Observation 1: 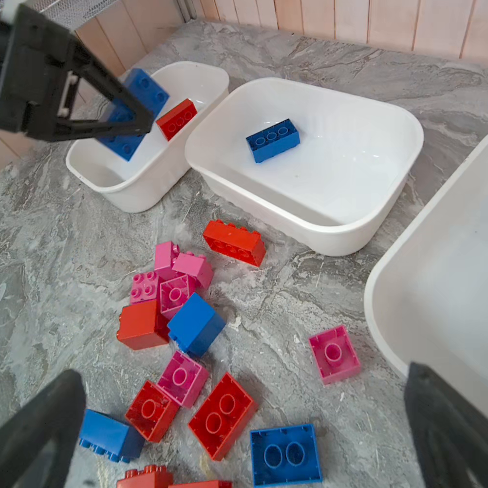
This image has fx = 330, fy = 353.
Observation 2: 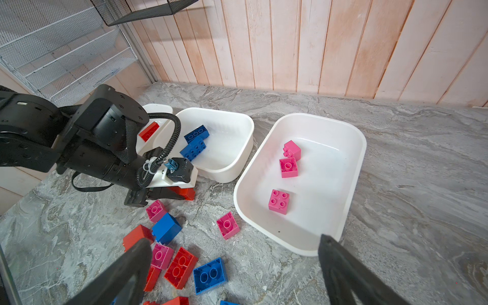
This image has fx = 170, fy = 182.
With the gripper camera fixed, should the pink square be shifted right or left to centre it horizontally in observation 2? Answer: right
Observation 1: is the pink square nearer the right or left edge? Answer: right
